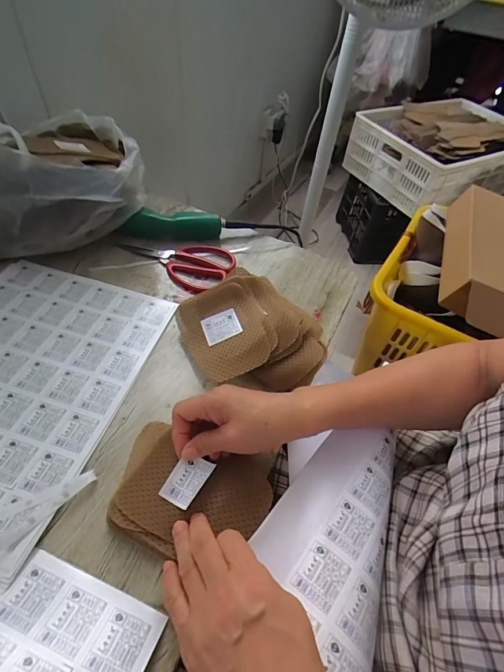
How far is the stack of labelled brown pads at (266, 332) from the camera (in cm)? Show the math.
Edges: (178, 328), (322, 328)
Actual size ≈ 18.2 cm
Size in pixels = 322 - 178 = 144 px
Focal length ≈ 350 px
Distance from the camera = focal length * actual size / size in pixels = 350 * 18.2 / 144 = 44.2 cm
